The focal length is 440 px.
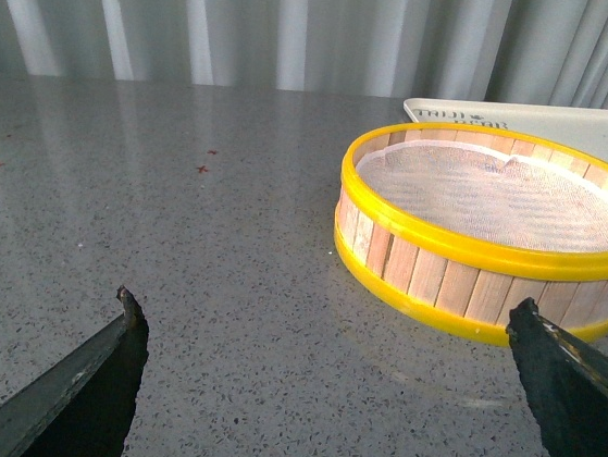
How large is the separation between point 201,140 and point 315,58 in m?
0.299

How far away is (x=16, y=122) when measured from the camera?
0.553 meters

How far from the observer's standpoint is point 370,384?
0.780 feet

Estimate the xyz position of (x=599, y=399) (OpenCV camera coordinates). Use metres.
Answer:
(0.051, 0.029, 0.076)

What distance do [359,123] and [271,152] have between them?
18.5 centimetres

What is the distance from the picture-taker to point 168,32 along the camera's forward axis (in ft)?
2.331

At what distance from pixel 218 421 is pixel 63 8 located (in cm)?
76.0

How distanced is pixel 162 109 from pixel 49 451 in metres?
0.632

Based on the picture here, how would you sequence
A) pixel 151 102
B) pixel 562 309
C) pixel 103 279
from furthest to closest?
pixel 151 102
pixel 103 279
pixel 562 309

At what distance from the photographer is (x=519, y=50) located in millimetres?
731

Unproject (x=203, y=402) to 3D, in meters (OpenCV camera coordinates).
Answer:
(-0.052, 0.089, 0.220)

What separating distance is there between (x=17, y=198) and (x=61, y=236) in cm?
8.8

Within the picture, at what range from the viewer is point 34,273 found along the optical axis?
0.969 feet

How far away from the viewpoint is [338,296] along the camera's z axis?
298 millimetres

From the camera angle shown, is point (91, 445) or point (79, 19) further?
point (79, 19)

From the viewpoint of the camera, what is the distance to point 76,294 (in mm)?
281

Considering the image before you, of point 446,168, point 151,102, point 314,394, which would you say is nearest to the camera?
point 314,394

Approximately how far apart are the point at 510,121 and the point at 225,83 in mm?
473

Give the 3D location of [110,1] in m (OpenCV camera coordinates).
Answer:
(-0.302, -0.354, 0.660)

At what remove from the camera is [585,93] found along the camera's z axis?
73.6cm

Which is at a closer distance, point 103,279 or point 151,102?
point 103,279

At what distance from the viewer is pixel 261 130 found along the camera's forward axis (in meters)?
0.581

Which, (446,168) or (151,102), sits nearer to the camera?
(446,168)
